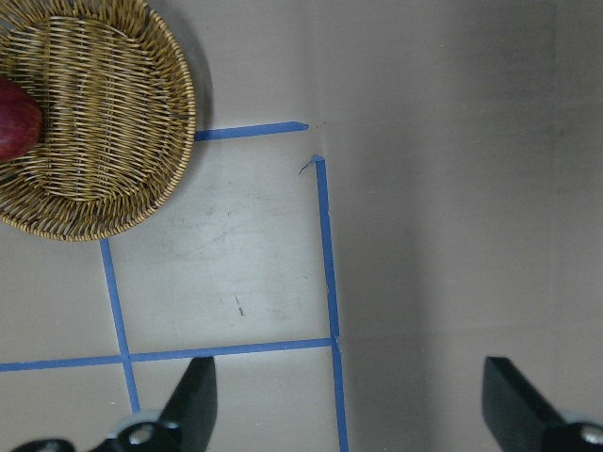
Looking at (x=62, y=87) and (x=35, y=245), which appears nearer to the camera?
(x=62, y=87)

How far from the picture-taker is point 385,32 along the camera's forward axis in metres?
0.424

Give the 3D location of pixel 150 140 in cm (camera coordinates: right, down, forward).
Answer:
(-15.6, -8.5, 43.8)

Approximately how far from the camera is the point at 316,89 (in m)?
0.435

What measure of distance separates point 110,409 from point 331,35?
478mm

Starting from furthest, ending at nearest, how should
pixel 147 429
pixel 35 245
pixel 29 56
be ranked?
pixel 35 245 > pixel 29 56 > pixel 147 429

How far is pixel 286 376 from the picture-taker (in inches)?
19.41

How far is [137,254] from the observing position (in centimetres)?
46.8

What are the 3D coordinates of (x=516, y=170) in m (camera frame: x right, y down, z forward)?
(0.217, -0.056, 0.447)

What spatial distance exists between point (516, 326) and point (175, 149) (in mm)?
407

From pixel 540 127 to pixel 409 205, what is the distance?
152 mm

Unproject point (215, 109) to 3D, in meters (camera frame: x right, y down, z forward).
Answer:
(-0.091, -0.116, 0.439)

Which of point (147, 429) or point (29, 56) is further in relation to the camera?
point (29, 56)

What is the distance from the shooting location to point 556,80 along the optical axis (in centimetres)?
43.1

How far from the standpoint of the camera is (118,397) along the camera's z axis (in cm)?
50.1

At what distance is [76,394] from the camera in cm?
50.0

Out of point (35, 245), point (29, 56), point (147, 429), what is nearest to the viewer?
point (147, 429)

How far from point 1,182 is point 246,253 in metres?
0.254

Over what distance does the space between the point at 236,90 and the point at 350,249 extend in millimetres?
200

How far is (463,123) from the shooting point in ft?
1.442

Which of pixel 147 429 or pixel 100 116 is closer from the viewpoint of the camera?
pixel 147 429

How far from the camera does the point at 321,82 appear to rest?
433 mm

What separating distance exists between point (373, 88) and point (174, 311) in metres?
0.316
